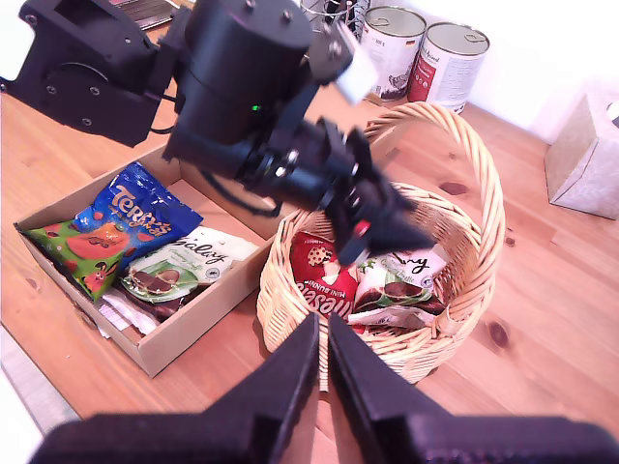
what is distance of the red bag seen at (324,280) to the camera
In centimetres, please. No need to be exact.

43 cm.

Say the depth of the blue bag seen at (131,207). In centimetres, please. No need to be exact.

49 cm.

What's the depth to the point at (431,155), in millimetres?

676 mm.

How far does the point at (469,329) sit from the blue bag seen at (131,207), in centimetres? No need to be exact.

37 cm.

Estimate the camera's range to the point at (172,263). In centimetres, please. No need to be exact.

46 cm.

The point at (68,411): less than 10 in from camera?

No.

